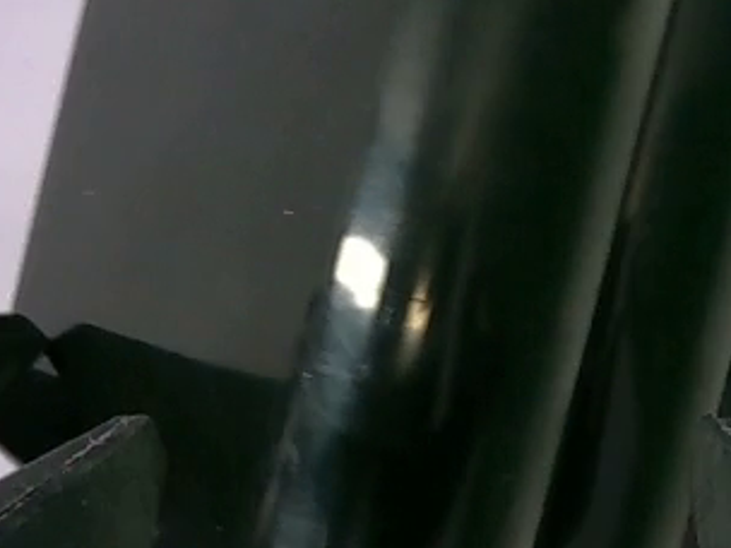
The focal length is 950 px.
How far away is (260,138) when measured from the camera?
202 millimetres

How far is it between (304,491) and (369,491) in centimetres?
1.2

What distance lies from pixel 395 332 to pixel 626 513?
0.08 meters

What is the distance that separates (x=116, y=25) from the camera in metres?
0.27

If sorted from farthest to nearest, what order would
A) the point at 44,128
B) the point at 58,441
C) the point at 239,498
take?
the point at 44,128 > the point at 58,441 > the point at 239,498

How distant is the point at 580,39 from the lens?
169 millimetres

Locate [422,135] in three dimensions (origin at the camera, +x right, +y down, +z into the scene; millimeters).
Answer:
(10, -25, 169)

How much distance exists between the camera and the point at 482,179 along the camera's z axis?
16.9 cm

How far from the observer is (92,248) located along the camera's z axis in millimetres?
256

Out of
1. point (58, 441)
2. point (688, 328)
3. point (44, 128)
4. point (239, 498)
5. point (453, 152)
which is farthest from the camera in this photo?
point (44, 128)

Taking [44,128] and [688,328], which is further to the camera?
[44,128]

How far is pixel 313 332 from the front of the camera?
7.07 inches

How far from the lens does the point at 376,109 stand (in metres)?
0.18

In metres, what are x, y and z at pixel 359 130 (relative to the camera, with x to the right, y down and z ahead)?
(-0.001, -0.027, 0.178)

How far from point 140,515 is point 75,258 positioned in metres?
0.14

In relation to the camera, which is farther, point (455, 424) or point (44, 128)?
point (44, 128)

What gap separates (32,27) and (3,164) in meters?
0.09

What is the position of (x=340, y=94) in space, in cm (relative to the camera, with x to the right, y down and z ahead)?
(-0.5, -3.4, 18.4)

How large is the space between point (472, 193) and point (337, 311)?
33mm

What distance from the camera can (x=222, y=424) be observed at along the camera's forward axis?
7.73 inches

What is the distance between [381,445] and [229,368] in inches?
1.61

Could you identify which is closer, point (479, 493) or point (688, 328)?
point (479, 493)

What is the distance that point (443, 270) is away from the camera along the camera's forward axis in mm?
170
